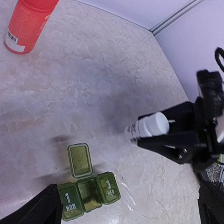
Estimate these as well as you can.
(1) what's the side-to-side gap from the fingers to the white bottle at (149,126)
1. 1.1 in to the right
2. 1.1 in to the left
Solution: 1
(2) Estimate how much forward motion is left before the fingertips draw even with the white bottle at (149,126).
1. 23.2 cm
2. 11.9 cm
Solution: 2
